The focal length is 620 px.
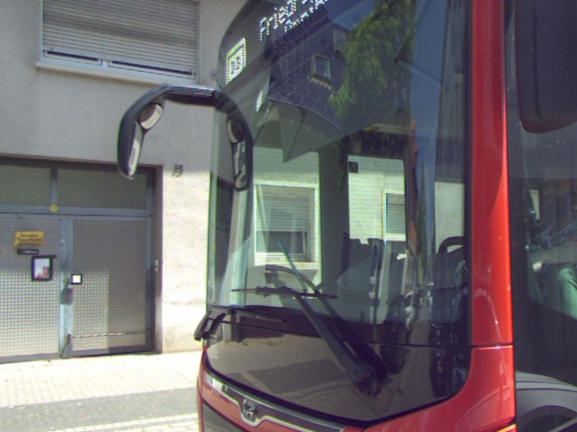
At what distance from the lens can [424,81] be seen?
8.55 ft

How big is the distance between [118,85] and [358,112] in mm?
7095

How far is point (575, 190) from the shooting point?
78.1 inches

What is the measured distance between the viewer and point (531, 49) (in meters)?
2.07

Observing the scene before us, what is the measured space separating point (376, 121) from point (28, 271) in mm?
7406

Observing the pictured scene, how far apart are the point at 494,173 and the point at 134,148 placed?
8124 millimetres

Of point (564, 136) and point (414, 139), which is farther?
point (414, 139)

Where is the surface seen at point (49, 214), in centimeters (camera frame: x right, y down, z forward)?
(-338, -2, 936)

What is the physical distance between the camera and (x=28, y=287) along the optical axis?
9.16 m

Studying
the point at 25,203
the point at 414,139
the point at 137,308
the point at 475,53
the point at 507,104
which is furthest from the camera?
the point at 137,308

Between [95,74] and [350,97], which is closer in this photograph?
[350,97]

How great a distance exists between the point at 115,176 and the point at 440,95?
26.0ft

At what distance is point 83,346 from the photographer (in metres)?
9.43

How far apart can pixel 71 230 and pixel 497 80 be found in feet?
27.1

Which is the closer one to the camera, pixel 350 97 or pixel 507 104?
pixel 507 104

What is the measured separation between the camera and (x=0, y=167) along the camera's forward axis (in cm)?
909

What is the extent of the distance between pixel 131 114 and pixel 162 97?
0.54 meters

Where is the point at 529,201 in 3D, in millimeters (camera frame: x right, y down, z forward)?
(770, -45, 1924)

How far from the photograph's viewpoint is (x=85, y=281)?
951 cm

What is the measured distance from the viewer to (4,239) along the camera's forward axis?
9056 mm

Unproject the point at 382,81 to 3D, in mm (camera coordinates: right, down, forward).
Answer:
(455, -619, 2979)

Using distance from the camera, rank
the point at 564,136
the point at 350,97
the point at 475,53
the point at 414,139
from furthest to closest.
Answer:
the point at 350,97 > the point at 414,139 > the point at 475,53 > the point at 564,136

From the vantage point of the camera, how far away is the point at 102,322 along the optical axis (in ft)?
31.3
